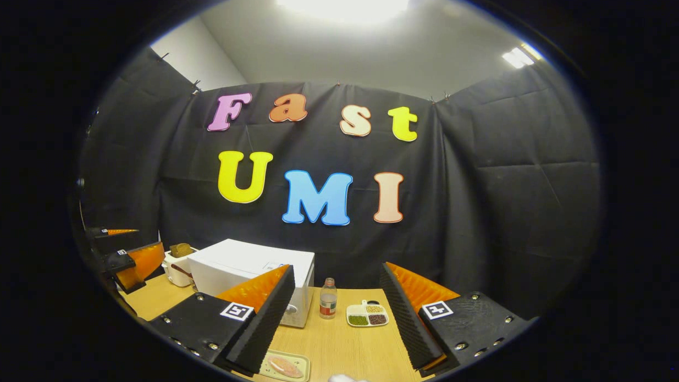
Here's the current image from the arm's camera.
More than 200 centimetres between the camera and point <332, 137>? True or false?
False.
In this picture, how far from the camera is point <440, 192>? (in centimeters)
About 92.3 centimetres.
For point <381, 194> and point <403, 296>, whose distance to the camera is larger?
Point <381, 194>.
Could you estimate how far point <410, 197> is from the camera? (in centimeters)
About 94.4 centimetres.
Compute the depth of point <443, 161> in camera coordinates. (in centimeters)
About 94.2 centimetres.
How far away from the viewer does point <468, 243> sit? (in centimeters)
About 64.8 centimetres.
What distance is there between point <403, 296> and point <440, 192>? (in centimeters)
About 100.5 centimetres.
